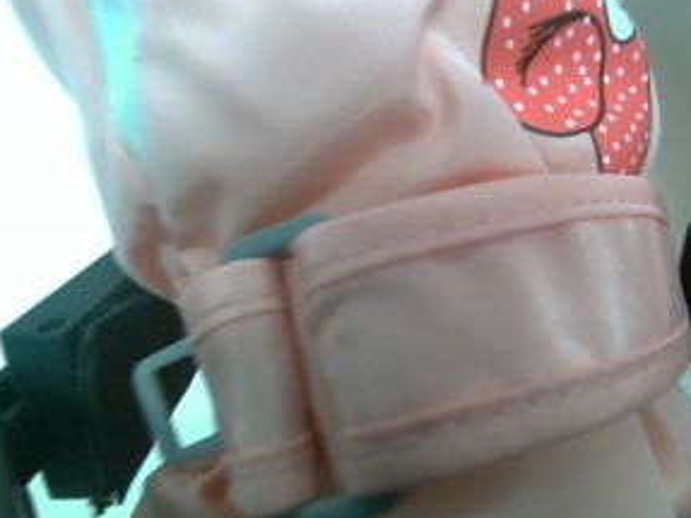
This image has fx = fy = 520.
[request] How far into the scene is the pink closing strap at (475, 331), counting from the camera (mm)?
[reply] Its depth is about 50mm.
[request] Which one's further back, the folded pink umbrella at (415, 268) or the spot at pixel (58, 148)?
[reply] The more distant is the spot at pixel (58, 148).
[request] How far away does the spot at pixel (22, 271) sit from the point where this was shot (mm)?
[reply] 162mm or so.
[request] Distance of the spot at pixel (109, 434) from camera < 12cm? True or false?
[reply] True.
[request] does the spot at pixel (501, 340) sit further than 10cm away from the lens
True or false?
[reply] False.
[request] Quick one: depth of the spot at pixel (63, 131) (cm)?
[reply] 16.2cm.
